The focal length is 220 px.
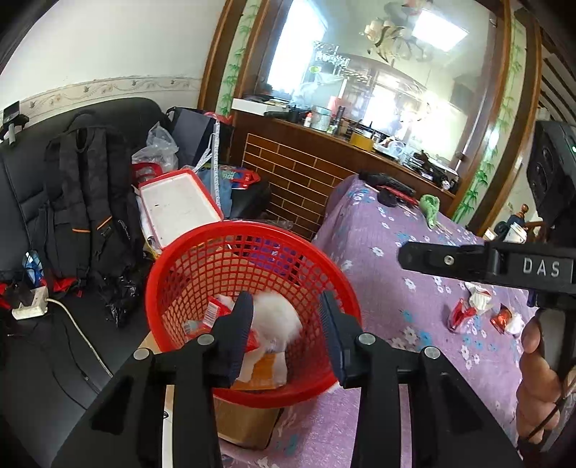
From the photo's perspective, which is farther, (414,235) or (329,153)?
(329,153)

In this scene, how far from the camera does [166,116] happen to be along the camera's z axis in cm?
82.4

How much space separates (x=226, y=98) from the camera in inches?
43.50

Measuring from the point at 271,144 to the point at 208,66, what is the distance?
0.639 metres

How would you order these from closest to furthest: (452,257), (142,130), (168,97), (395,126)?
1. (452,257)
2. (142,130)
3. (395,126)
4. (168,97)

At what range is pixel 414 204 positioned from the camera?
633mm

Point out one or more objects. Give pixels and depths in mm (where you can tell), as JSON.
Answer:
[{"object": "brick-fronted counter", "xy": [306, 173], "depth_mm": 999}, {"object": "black backpack", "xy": [86, 202]}, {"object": "red-rimmed white tray", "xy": [176, 209], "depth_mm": 634}, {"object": "red mesh basket", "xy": [202, 259]}, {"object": "red carton", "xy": [216, 313]}, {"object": "white crumpled wad", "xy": [277, 320], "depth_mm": 243}]

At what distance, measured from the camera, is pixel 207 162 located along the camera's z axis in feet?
2.813

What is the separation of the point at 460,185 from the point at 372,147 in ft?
1.581

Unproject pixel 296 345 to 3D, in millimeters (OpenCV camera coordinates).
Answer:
(12, 127, 244)

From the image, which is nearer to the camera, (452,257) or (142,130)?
(452,257)

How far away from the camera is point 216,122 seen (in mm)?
856

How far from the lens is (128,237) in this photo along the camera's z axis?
0.526 metres

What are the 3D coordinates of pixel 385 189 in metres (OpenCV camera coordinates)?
(0.298, -0.152, 0.612)

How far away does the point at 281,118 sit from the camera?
937mm

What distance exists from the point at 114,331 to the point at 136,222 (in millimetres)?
326

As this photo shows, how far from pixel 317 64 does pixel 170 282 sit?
4.130 ft

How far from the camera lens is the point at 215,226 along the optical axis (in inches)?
9.45
